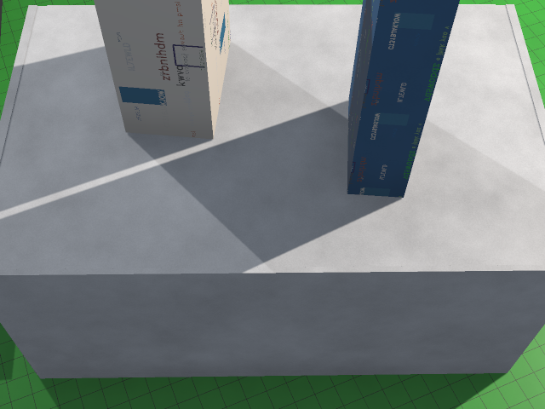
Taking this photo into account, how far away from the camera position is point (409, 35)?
36.7 cm

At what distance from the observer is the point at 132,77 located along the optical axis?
1.523 feet

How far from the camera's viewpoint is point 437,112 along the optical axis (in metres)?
0.53

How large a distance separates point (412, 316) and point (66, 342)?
25.0 cm

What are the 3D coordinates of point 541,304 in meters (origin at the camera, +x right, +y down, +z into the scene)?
(0.182, 0.068, 0.496)

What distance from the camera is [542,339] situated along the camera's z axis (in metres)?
0.62

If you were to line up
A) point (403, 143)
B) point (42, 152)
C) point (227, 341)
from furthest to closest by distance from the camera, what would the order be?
point (227, 341) → point (42, 152) → point (403, 143)

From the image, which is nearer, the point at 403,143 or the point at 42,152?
the point at 403,143

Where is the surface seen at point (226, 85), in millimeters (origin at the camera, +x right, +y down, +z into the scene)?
(-34, -87, 538)

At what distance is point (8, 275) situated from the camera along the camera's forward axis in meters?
0.45

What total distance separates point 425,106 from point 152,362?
0.30 meters

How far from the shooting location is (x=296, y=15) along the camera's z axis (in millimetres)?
581

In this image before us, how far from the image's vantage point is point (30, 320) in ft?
1.66

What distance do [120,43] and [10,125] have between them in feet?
0.41

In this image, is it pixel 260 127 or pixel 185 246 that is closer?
pixel 185 246

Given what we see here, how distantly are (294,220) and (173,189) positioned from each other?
0.08 metres

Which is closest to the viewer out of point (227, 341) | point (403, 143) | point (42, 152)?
point (403, 143)

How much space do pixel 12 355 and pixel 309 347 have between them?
0.820 feet

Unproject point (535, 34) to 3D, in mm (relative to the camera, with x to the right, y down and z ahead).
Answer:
(295, -191, 824)

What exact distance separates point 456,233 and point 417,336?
0.339 feet

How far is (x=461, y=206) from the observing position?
0.48m

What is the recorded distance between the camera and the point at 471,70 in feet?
1.80
